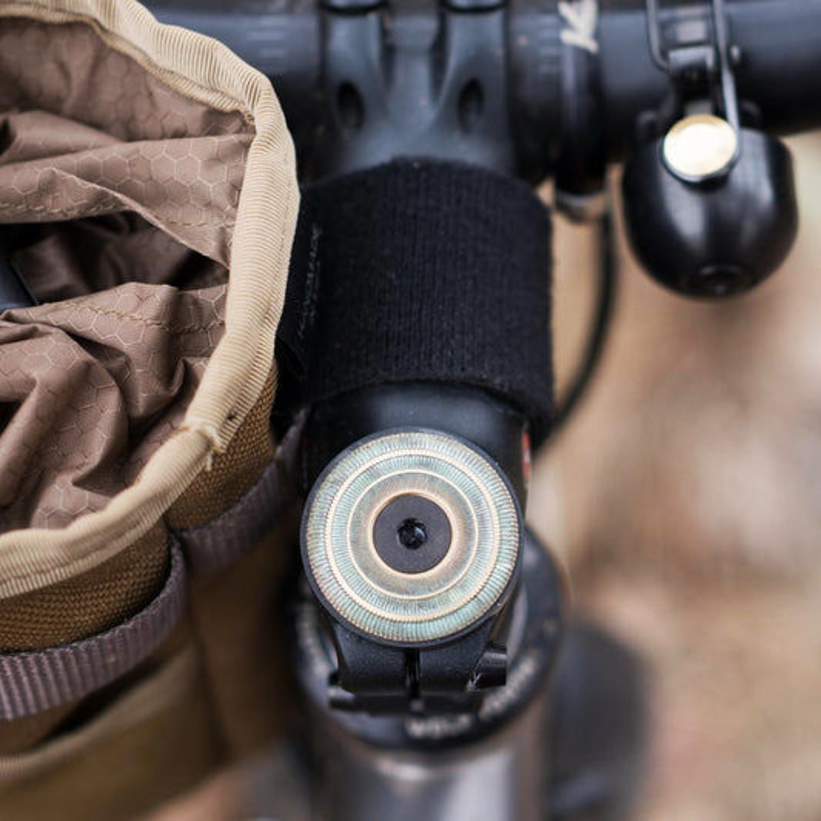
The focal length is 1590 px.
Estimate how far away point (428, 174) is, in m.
0.247
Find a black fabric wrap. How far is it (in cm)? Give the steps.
Position in the image: (422, 284)
Opposite edges: (293, 268), (549, 302)
Apparent size = sqrt((549 - 293)^2 + (302 - 268)^2) = 258 px
Real size ≈ 3.9 cm
Depth = focal length * real size / apparent size = 1590 * 3.9 / 258 = 24.0 cm
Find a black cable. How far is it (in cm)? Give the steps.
Position in the image: (595, 325)
Opposite edges: (552, 439), (607, 205)
Apparent size = sqrt((607 - 552)^2 + (439 - 205)^2) = 240 px
Real size ≈ 5.4 cm
Depth = focal length * real size / apparent size = 1590 * 5.4 / 240 = 35.8 cm
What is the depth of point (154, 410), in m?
0.226
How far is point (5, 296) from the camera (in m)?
0.234
